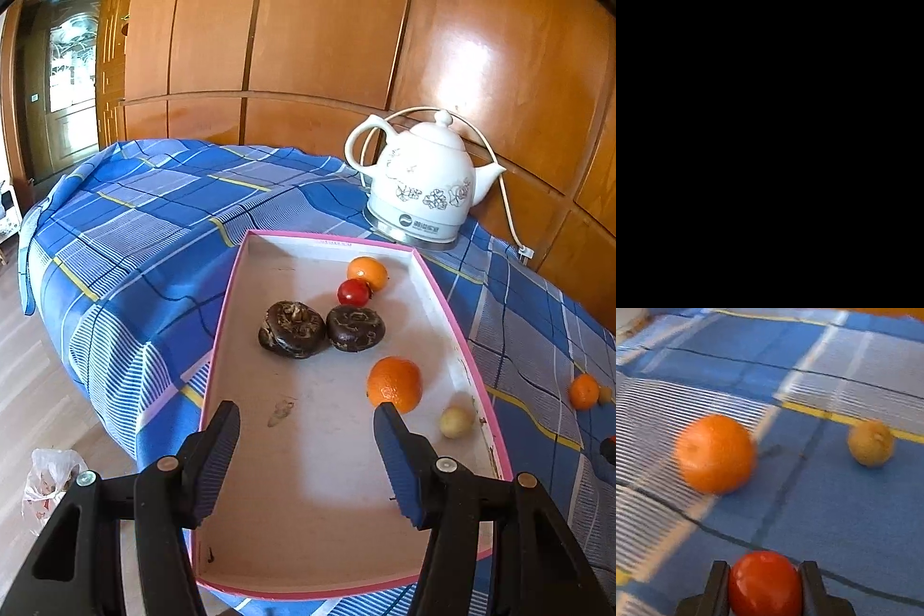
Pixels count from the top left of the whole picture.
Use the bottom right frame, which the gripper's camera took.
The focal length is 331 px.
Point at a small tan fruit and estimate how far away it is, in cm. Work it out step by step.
Location: (871, 443)
Edge pixels: (869, 468), (872, 419)
Apparent size = sqrt((872 - 869)**2 + (468 - 419)**2) = 49 px
Real size ~ 2.7 cm
Depth = focal length * real size / apparent size = 331 * 2.7 / 49 = 18.2 cm
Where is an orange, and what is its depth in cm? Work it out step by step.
Location: (715, 454)
Edge pixels: (678, 468), (754, 441)
Apparent size = sqrt((754 - 678)**2 + (468 - 441)**2) = 81 px
Real size ~ 4.1 cm
Depth = focal length * real size / apparent size = 331 * 4.1 / 81 = 16.8 cm
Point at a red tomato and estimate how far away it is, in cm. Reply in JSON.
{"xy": [765, 600], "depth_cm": 10.2}
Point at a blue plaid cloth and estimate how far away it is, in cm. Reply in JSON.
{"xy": [878, 537], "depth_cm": 15.0}
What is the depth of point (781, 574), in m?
0.108
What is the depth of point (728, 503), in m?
0.172
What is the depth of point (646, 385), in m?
0.259
